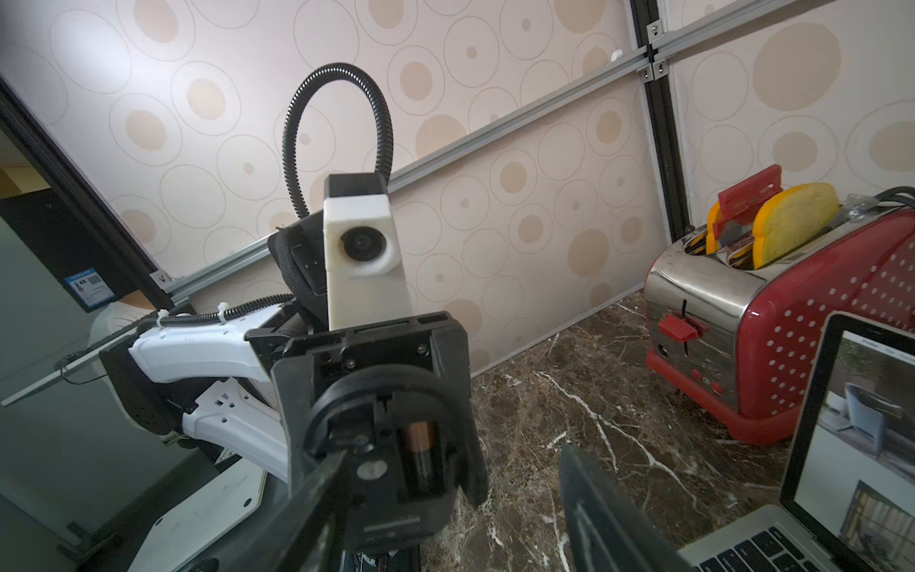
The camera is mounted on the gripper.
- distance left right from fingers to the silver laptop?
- right by 12.8 inches
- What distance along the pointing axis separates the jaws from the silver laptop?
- 4.4 inches
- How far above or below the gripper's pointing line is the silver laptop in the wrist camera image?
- down by 7.6 inches
